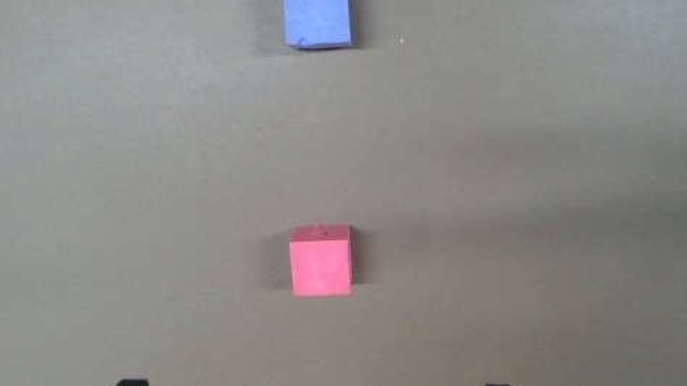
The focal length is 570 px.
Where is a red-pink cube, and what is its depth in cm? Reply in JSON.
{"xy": [320, 260], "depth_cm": 57.9}
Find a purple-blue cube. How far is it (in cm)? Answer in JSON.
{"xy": [318, 10], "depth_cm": 53.1}
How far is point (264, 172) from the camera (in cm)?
62.2
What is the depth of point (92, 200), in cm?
63.1
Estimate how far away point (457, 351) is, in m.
0.662
